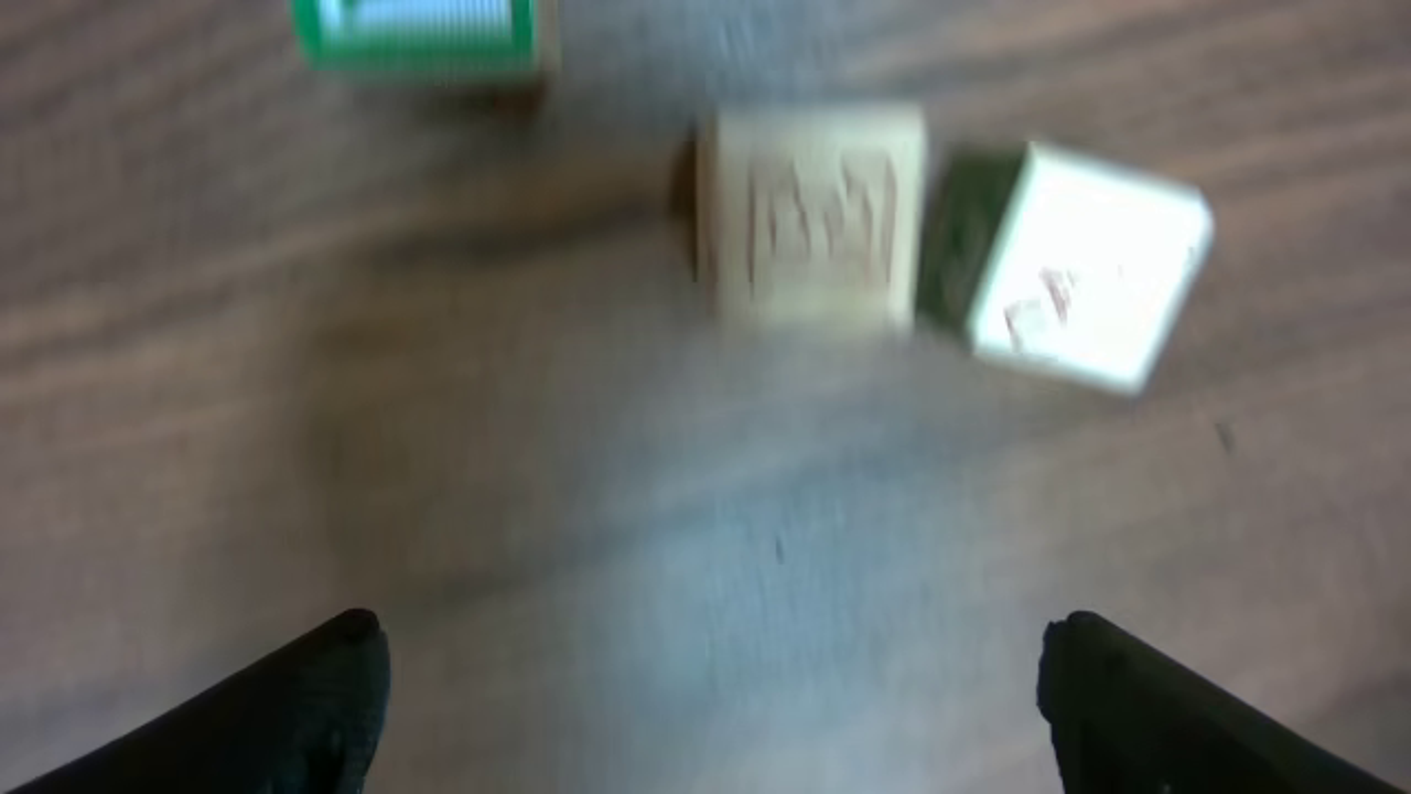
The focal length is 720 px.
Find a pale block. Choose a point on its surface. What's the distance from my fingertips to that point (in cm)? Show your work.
Where the fingertips would meet: at (701, 652), depth ≈ 9.5 cm
Pale block: at (810, 173), depth ≈ 10.2 cm
Ahead = object depth - fingertip depth = 10.2 - 9.5 = 0.7 cm
Right of the fingertips ≈ 1.5 cm
Down from the fingertips ≈ -6.6 cm
Straight-line distance = √(ahead² + right² + down²) = √(0.7² + 1.5² + (-6.6)²) = 6.8 cm
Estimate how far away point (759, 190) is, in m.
0.102
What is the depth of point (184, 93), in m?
0.117
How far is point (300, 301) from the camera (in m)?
0.129
